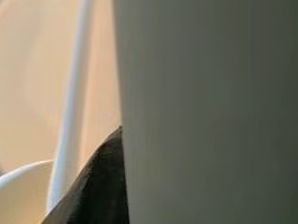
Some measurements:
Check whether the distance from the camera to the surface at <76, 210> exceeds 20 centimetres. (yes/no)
No
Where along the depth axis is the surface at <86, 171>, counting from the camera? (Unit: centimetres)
It's roughly 7.6 centimetres from the lens.
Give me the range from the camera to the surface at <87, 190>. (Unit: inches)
Its depth is about 2.7 inches.
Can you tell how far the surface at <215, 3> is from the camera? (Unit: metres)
Somewhere near 0.045 metres.
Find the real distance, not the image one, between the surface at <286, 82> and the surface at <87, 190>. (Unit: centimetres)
It's about 3.4 centimetres.
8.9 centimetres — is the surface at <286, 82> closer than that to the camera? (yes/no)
Yes
